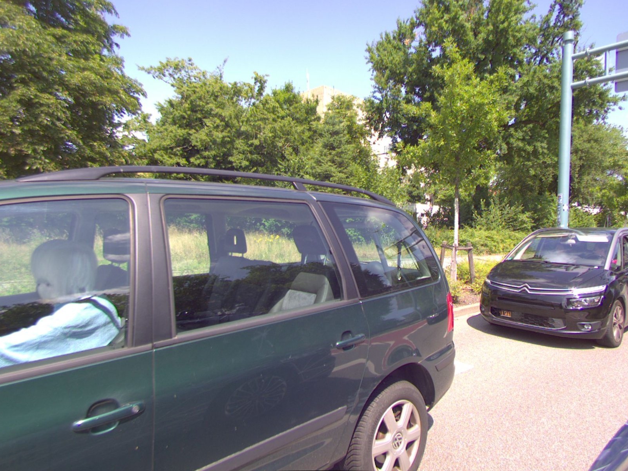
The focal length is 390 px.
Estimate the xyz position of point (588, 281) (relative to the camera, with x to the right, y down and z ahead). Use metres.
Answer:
(3.63, 0.58, 5.08)

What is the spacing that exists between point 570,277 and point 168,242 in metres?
5.39

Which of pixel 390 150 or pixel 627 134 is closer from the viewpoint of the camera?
pixel 390 150

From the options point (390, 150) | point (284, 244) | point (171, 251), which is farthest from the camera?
point (390, 150)

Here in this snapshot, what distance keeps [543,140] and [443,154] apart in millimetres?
18915

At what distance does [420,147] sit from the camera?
8.48 metres

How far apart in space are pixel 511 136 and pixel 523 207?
412 cm

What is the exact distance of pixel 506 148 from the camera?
25.7 meters

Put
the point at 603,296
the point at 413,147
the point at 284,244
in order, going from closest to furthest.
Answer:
the point at 284,244 < the point at 603,296 < the point at 413,147

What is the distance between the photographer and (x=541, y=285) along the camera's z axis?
534cm

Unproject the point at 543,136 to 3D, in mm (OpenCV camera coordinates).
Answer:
(13750, -5687, 22919)

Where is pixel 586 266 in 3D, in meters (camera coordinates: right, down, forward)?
(3.77, 0.42, 5.30)

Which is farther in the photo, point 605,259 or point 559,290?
point 605,259

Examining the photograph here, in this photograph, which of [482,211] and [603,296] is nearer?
[603,296]

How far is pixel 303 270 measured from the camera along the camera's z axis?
11.9 ft

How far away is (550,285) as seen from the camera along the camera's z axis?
5.20 metres

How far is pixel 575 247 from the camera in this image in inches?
300

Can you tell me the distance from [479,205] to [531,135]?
17.0 feet

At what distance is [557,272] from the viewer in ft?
17.4

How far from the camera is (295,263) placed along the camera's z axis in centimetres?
367

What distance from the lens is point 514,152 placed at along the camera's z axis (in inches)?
1051

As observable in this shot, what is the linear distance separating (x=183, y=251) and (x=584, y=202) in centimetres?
4687

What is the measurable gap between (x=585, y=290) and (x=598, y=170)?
3468cm
